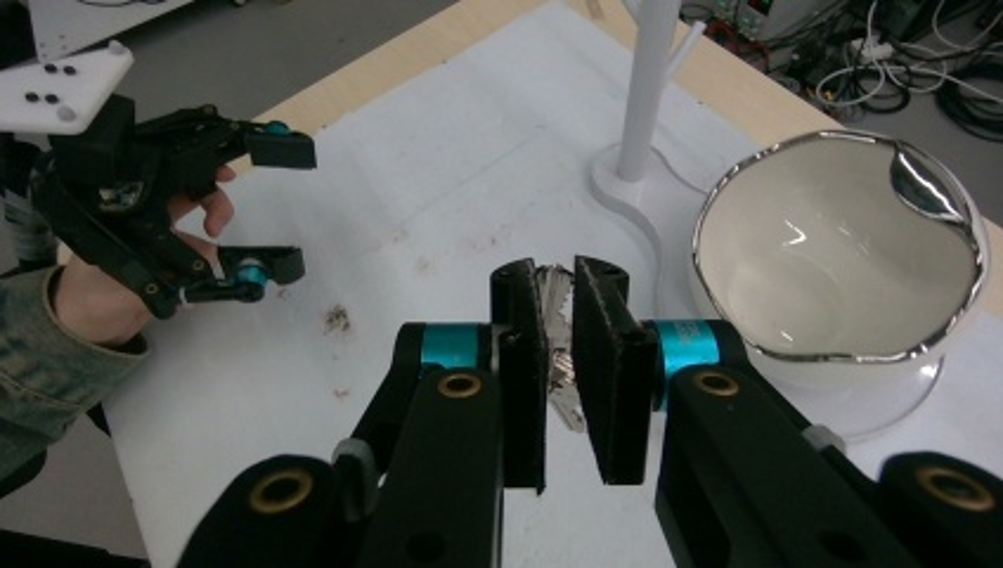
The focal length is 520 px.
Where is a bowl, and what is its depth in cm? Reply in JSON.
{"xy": [840, 263], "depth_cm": 31.1}
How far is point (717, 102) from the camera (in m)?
0.435
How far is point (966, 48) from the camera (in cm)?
123.0
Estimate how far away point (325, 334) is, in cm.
36.8
